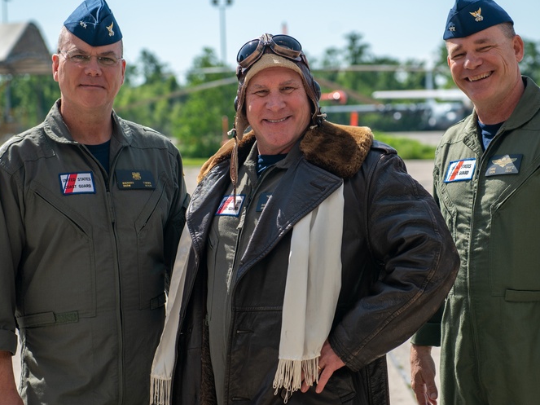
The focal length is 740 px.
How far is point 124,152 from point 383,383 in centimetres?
138

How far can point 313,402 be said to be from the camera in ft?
7.62

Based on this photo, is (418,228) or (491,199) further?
(491,199)

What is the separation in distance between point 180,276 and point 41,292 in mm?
581

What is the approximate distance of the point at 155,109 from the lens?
74.2 m

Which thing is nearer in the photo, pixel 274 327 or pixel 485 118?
pixel 274 327

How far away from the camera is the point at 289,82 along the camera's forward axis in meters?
2.52

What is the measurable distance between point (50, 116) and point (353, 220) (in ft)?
4.44

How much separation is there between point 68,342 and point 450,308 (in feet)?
4.86

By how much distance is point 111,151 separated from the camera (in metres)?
2.97

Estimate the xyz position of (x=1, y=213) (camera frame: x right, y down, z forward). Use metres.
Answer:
(-0.98, 0.04, 2.72)

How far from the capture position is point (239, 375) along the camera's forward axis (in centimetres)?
238

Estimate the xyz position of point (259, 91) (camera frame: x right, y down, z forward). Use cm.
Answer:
(-4, -38, 254)

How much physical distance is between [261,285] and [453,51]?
132 centimetres

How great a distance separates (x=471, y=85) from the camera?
291 centimetres

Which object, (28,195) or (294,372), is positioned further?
(28,195)

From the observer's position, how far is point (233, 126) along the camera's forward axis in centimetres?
281

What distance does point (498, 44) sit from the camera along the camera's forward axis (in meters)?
2.89

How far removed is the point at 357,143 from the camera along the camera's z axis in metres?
2.46

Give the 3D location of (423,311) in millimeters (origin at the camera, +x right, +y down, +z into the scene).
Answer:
(467, 333, 2231)

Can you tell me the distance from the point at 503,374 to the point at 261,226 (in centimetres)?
111
